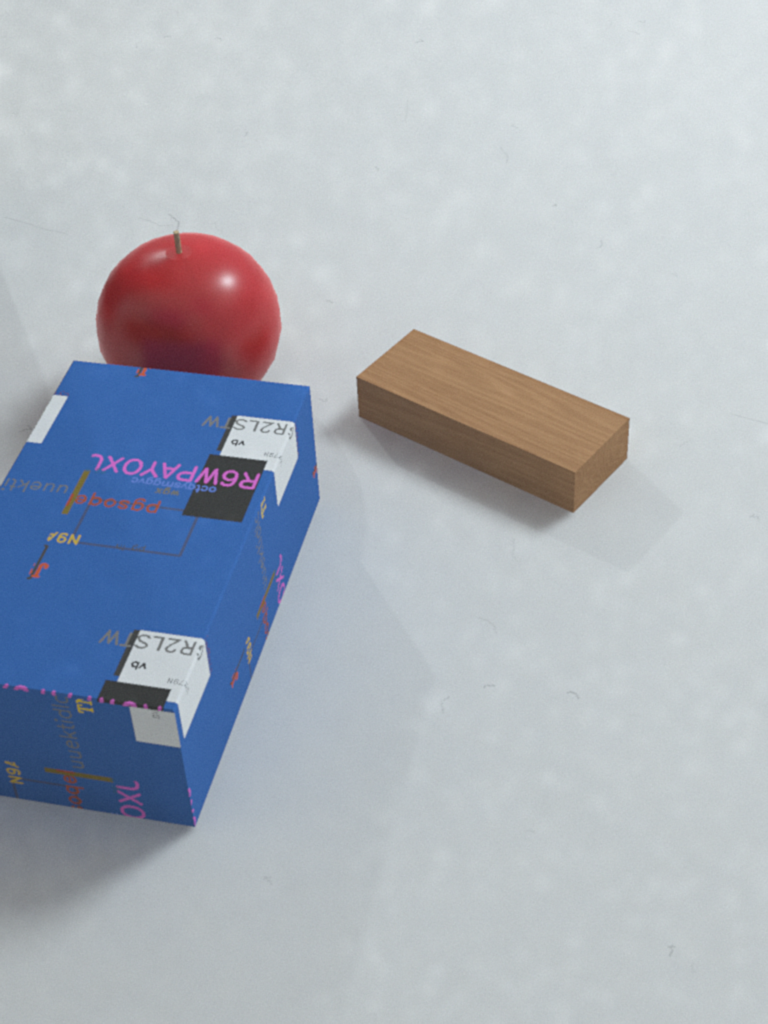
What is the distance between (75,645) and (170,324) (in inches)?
7.26

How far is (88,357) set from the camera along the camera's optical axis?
0.826 m

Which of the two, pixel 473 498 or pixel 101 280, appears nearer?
pixel 473 498

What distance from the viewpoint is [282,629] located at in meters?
0.690

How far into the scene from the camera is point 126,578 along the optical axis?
24.65 inches

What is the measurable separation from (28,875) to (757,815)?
0.824 feet

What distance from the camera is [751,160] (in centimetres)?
92.9

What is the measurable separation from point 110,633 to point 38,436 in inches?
4.50

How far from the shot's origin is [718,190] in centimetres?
90.9

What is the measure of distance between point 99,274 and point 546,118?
0.265m

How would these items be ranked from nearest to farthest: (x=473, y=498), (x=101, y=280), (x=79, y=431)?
1. (x=79, y=431)
2. (x=473, y=498)
3. (x=101, y=280)

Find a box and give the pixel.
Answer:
(144, 580)

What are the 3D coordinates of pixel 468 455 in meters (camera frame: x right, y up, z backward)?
(0.036, 0.024, -0.753)

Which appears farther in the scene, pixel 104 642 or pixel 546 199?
pixel 546 199

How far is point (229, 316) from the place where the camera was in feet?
2.443

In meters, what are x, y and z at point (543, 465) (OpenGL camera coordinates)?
(0.065, 0.019, -0.727)

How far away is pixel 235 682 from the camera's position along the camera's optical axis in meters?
0.648

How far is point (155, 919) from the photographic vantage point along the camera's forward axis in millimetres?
592
